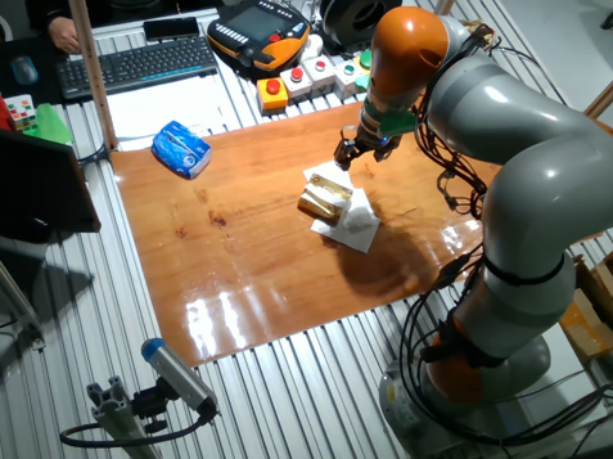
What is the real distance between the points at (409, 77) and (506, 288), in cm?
39.4
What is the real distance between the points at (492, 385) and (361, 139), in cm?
55.0
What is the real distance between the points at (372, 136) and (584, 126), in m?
0.479
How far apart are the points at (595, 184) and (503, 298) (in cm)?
22.3
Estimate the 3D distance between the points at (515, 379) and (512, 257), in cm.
29.7
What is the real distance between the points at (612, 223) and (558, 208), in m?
0.090
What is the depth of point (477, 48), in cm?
95.9
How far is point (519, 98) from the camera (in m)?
0.814
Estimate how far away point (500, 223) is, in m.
0.737
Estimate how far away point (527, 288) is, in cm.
80.4
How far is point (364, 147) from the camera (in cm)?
125.3
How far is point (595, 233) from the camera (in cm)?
73.7
